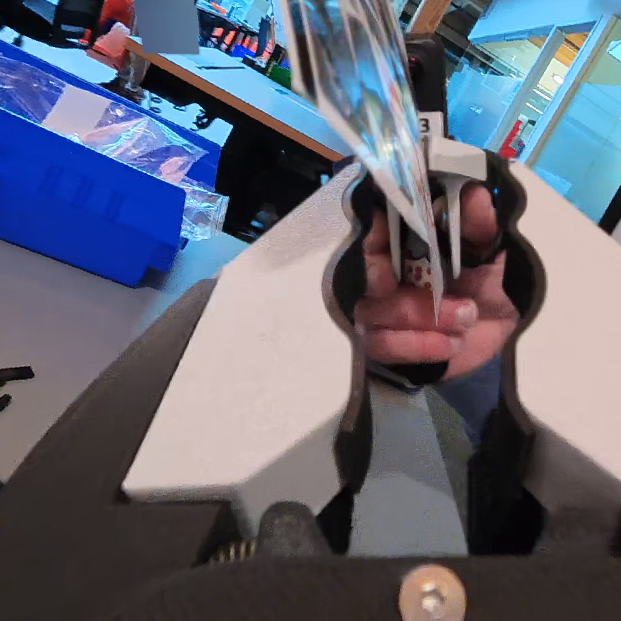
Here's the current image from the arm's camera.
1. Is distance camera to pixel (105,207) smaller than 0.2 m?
no
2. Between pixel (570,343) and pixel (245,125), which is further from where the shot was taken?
pixel (245,125)
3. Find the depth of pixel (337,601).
approx. 0.055 m
